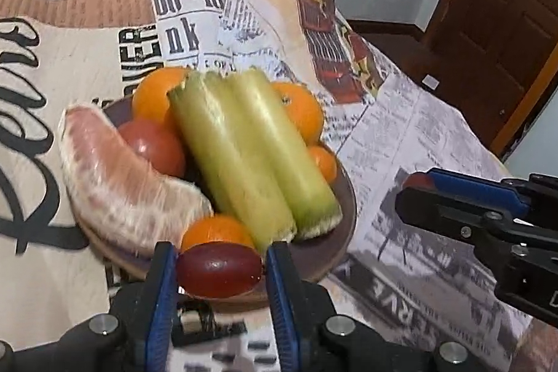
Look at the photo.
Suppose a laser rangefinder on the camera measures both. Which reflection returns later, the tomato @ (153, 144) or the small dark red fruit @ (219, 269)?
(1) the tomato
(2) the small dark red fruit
1
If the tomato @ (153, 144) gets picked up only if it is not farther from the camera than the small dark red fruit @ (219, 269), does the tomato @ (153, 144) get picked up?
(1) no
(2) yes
1
